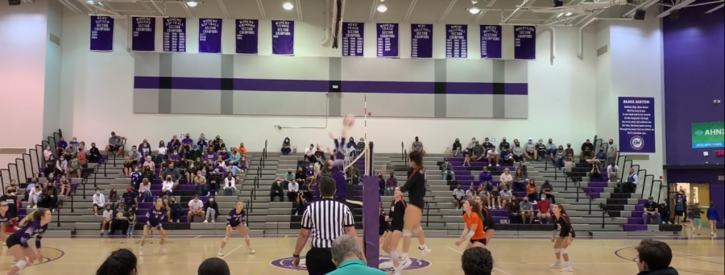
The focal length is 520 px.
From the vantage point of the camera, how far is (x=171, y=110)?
26.1m

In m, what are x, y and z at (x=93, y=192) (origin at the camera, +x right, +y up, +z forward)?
(-11.36, -2.31, 21.94)

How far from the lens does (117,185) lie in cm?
2256

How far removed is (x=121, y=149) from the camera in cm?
2522

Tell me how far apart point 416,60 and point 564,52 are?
8.04m

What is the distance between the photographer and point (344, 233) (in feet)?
16.6

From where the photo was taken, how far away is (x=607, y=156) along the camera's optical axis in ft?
83.9

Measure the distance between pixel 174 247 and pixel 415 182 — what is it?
9.70 metres

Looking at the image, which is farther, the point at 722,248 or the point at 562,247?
the point at 562,247

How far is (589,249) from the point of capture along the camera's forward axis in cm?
1501

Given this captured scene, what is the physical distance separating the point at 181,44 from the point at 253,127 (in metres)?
5.38

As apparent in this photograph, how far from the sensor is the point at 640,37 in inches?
1030

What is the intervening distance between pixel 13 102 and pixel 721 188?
28.4 meters

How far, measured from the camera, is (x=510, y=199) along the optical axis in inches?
827

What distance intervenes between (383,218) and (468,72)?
16375 millimetres

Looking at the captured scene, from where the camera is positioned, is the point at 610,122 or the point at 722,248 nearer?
the point at 722,248

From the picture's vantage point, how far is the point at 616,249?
15016mm

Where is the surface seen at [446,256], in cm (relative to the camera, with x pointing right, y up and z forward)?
(212, -298, 1307)

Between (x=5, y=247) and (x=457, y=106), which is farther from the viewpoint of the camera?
(x=457, y=106)

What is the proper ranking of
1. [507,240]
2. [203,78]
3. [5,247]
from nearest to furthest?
[5,247] → [507,240] → [203,78]

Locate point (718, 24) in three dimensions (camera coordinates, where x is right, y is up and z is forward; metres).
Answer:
(15.25, 4.84, 22.31)

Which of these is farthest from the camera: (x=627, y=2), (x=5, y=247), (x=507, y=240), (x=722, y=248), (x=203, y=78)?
(x=203, y=78)

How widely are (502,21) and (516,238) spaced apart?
37.4 feet
